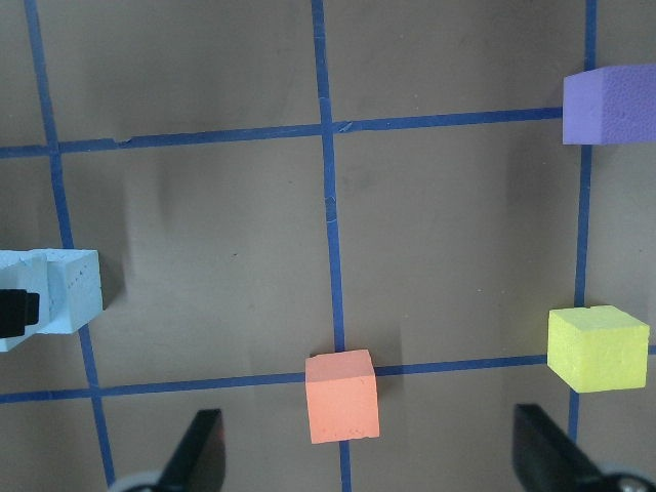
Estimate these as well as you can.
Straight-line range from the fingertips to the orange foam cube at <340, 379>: 10.1 inches.
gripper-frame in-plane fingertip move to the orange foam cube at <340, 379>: 0.1 inches to the left, then 3.3 inches down.
